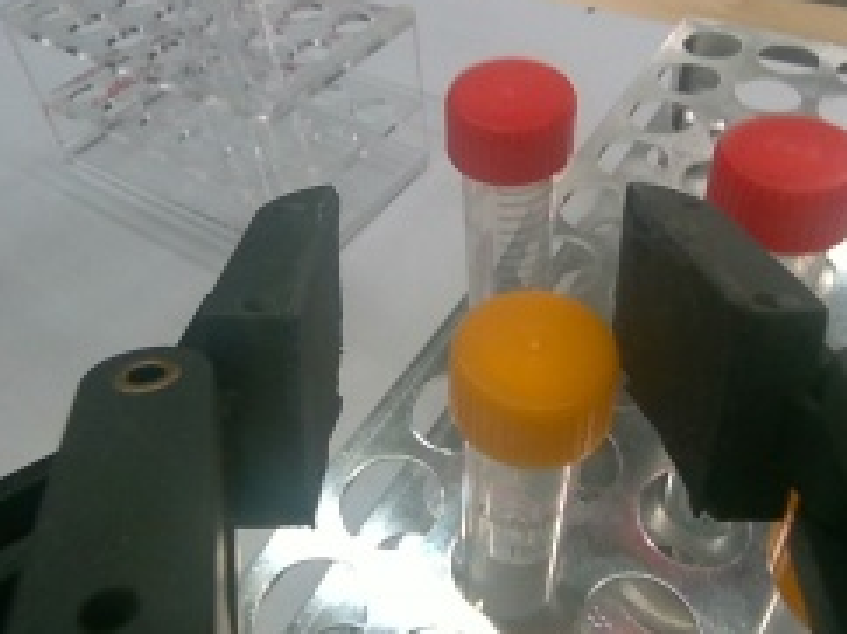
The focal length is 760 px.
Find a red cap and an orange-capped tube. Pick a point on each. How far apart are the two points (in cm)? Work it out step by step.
Red cap: pixel (512, 99), depth ~ 12.0 cm
Orange-capped tube: pixel (533, 359), depth ~ 9.2 cm
Gap across the image ~ 3.7 cm
Depth gap = 12.0 - 9.2 = 2.8 cm
Distance = sqrt(gap across the image**2 + depth gap**2) = sqrt(3.7**2 + 2.8**2) = 4.6 cm
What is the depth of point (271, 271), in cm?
8.7
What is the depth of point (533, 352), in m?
0.092
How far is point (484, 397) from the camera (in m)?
0.090
